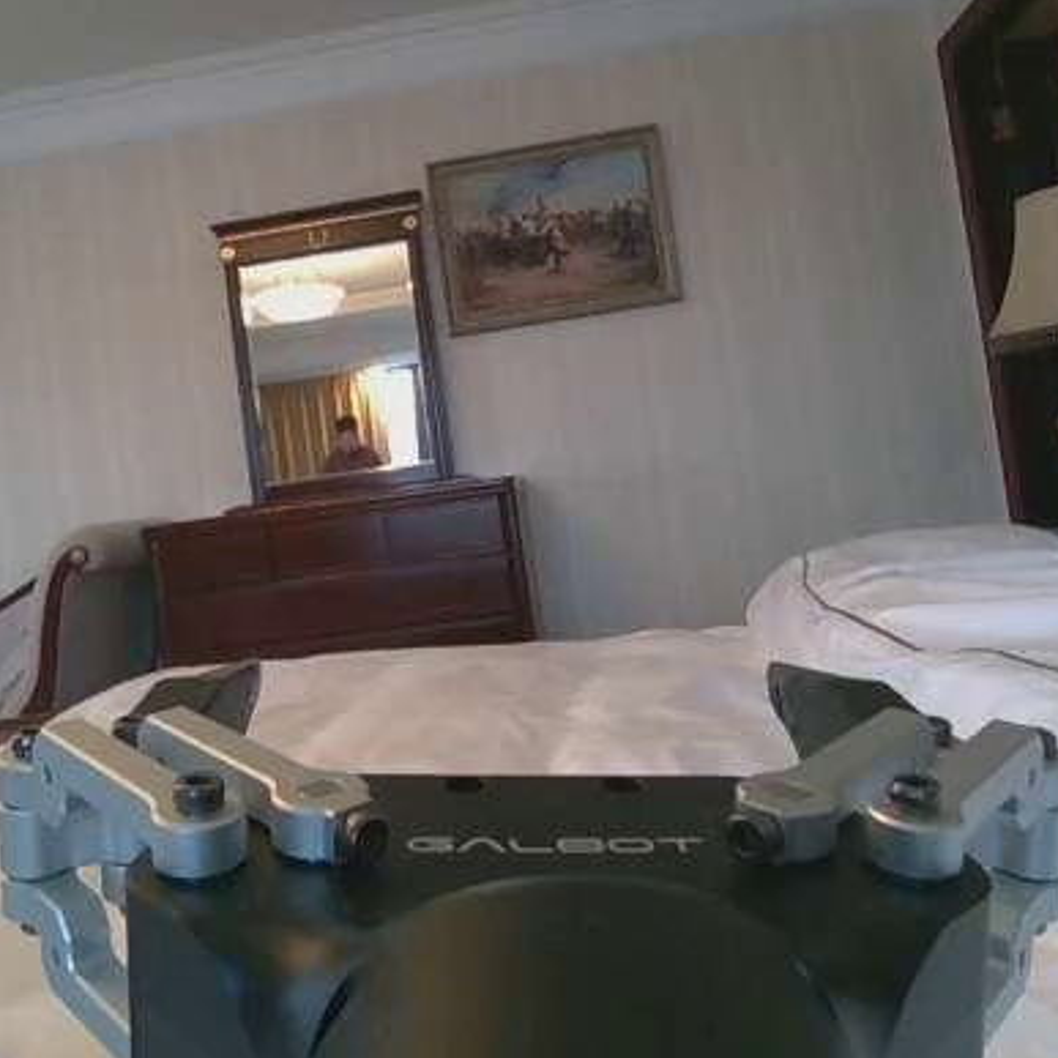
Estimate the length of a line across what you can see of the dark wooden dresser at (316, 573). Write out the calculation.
Real size ≈ 108.6 cm
Edge pixels: (154, 585), (522, 558)
Size in the image = √((522 - 154)² + (585 - 558)²) = 369 px
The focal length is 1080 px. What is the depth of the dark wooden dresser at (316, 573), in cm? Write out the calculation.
Distance from the camera = focal length · real size / size in the image = 1080 · 108.6 / 369 = 317.9 cm
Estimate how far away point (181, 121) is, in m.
3.664
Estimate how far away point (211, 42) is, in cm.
349.2
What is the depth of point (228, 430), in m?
3.610
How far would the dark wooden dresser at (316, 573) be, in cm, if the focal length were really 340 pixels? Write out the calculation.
Distance from the camera = focal length · real size / size in the image = 340 · 108.6 / 369 = 100.1 cm
